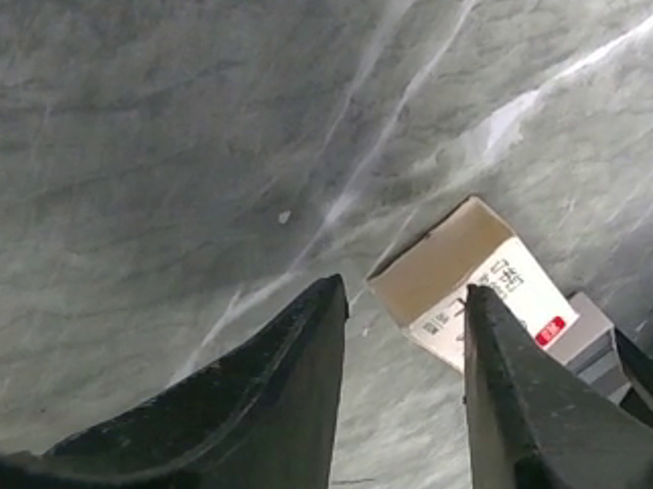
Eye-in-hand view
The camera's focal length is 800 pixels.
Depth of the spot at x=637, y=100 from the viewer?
Approximately 16.9 cm.
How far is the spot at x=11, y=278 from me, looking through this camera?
Around 13.0 cm.
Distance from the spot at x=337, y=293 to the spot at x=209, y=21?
roughly 5.0 cm
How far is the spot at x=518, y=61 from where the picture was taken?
14.3 cm or so.
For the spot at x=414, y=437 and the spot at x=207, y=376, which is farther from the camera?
The spot at x=414, y=437 sits farther back.
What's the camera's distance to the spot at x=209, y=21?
Roughly 11.1 cm from the viewpoint.
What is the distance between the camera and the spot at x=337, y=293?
The camera is 13.6 cm from the spot at x=337, y=293.
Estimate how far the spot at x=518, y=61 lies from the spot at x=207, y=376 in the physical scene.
~8.3 cm
